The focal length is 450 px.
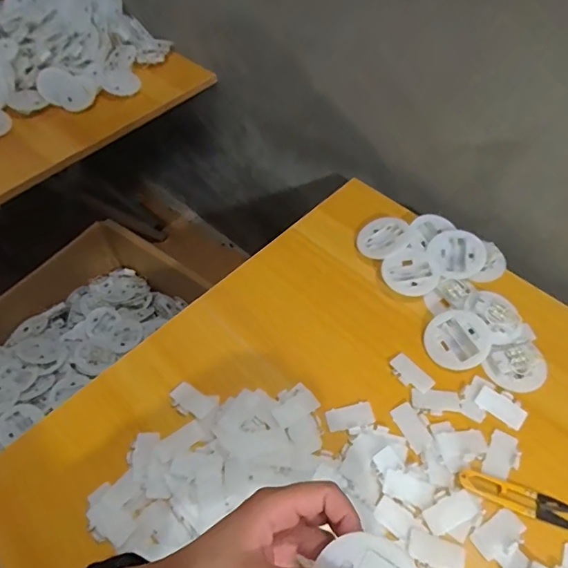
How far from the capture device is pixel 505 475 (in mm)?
428

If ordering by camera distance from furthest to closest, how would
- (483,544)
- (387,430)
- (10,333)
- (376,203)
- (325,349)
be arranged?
1. (10,333)
2. (376,203)
3. (325,349)
4. (387,430)
5. (483,544)

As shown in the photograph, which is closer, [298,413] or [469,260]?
[298,413]

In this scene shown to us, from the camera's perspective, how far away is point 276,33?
2.338ft

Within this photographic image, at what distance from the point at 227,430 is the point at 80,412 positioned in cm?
15.6

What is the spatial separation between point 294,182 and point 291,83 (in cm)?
21.1

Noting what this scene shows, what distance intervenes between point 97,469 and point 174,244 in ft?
2.771

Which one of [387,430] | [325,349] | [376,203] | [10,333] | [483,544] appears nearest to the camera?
[483,544]

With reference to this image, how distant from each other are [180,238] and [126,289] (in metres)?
0.335

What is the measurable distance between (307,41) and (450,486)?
2.103 ft

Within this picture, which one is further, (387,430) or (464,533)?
(387,430)

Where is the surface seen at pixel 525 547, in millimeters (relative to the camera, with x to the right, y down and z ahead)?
(209, 228, 392)

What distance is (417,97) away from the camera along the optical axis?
632 millimetres

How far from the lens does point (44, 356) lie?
0.750 metres

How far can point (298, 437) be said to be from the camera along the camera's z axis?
17.54 inches

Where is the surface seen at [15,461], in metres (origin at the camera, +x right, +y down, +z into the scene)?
(-0.263, 0.174, 0.443)

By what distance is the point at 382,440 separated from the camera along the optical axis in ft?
1.474

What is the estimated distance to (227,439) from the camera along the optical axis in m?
0.448

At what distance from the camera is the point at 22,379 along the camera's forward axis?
2.443 ft

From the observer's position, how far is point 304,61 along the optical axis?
734 millimetres

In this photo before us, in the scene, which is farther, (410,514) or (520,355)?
(520,355)

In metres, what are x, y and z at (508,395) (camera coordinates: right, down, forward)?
(0.234, 0.116, 0.471)

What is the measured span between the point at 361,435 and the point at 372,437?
11mm
